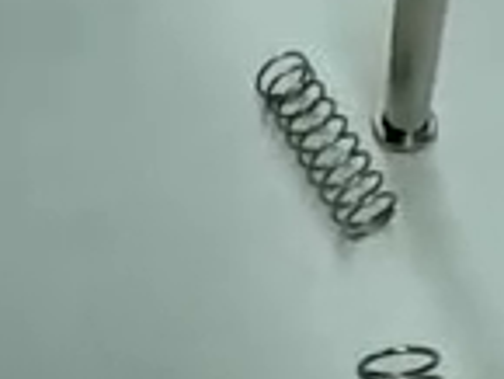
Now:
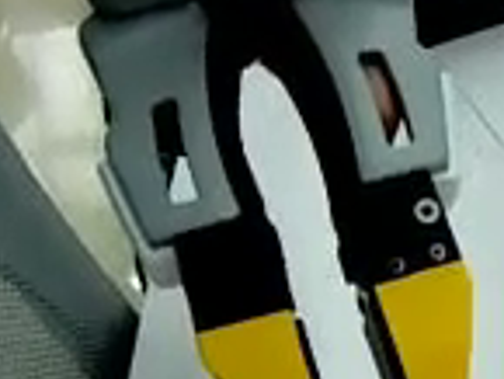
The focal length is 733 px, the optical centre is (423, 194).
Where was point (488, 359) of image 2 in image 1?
out of view
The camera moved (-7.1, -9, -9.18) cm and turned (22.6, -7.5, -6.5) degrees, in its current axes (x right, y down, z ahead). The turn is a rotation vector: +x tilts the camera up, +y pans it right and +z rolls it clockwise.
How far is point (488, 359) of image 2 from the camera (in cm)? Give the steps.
In image 1: out of view, so can't triangulate
Depth ≈ 36.5 cm
